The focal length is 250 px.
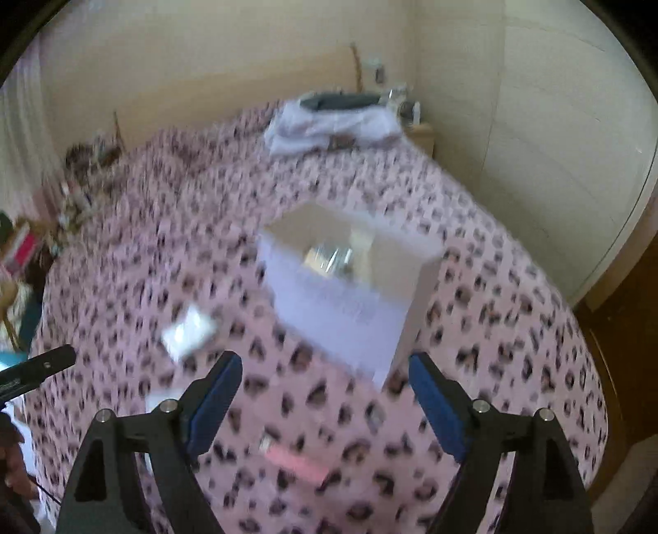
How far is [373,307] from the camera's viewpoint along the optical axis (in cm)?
22.1

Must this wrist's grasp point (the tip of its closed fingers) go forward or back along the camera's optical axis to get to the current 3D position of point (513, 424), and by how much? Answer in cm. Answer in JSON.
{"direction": "back", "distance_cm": 7.3}

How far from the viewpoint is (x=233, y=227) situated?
555 millimetres

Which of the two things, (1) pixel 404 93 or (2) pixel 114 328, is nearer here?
(2) pixel 114 328

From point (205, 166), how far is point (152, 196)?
0.763 feet

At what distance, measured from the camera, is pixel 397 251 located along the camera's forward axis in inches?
11.51

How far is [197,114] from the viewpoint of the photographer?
1.17 m

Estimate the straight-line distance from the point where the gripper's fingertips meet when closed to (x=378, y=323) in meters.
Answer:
0.11

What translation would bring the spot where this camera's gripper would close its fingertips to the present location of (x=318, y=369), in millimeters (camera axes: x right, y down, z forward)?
(-9, 85, 218)

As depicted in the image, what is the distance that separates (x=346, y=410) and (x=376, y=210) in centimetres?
45.4

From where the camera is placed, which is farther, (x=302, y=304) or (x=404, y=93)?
(x=404, y=93)

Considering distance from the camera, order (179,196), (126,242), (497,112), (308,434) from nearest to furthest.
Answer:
(308,434)
(126,242)
(179,196)
(497,112)

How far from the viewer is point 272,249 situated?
0.904ft

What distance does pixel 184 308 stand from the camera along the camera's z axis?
17.15 inches

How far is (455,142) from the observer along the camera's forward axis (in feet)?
3.89

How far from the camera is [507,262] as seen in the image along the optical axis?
43.8cm

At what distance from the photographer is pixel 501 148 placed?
2.820 feet

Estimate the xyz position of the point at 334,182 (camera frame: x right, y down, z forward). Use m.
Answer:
(0.031, -0.287, 0.673)

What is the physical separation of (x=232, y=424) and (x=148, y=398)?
0.577 ft

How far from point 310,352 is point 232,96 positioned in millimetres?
1576

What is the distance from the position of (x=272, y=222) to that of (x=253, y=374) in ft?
0.73

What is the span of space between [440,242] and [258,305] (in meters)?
0.38

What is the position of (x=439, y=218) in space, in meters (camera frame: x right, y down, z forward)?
(0.274, -0.155, 0.542)

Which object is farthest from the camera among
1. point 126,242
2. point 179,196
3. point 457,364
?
point 179,196

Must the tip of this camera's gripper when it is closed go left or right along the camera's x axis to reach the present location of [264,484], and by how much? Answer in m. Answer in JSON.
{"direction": "left", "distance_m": 0.082}

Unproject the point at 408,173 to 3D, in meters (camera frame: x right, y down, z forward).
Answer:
(0.257, -0.336, 0.689)
